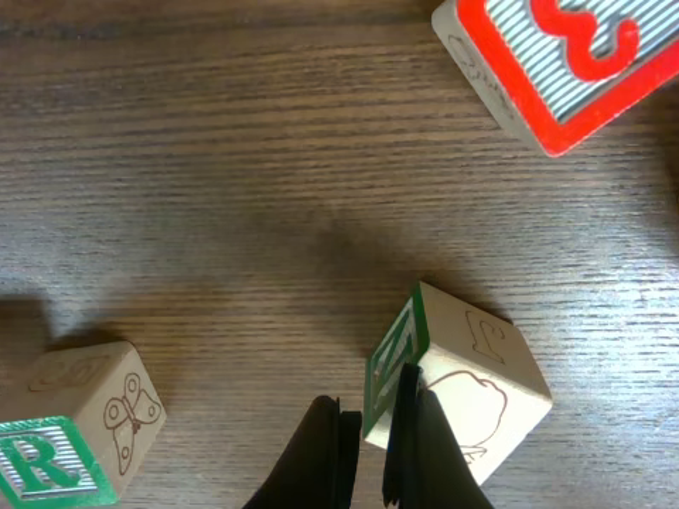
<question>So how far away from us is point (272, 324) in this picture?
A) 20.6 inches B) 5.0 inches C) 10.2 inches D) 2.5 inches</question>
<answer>B</answer>
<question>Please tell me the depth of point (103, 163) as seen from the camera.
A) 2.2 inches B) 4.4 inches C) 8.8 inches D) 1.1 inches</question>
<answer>B</answer>
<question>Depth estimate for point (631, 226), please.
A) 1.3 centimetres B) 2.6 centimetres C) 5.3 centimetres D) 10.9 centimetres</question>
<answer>D</answer>
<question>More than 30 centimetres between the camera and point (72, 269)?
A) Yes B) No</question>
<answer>B</answer>
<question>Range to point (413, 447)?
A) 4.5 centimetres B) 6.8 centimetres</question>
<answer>B</answer>
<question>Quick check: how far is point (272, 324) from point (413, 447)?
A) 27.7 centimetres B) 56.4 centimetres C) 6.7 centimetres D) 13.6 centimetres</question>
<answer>C</answer>
